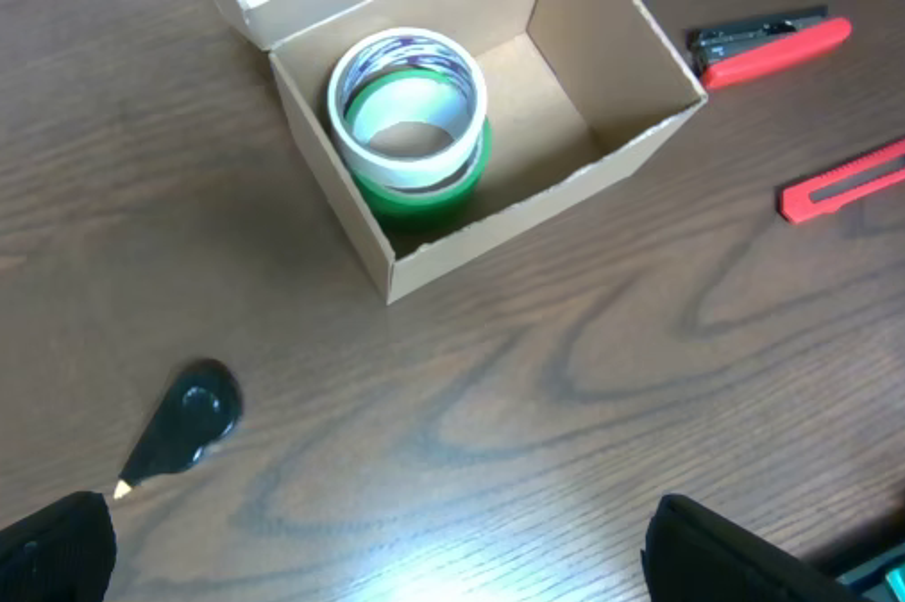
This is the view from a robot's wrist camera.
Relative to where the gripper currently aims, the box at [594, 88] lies 5.7 inches to the right and 1.7 inches up.
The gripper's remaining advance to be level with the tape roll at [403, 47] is 11.8 inches.
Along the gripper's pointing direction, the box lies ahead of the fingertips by 13.2 inches.
